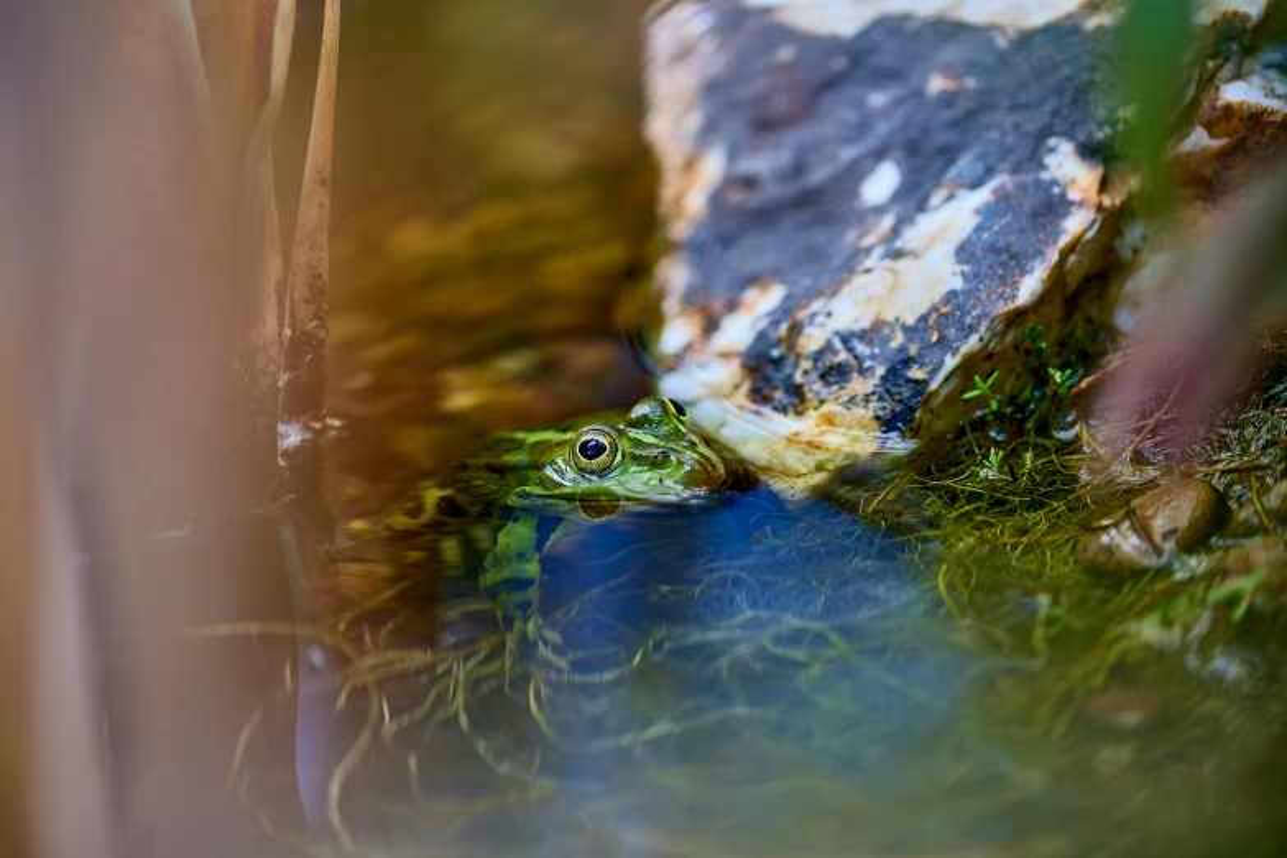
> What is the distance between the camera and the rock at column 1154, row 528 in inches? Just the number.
6.4
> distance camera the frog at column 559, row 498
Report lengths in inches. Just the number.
8.1
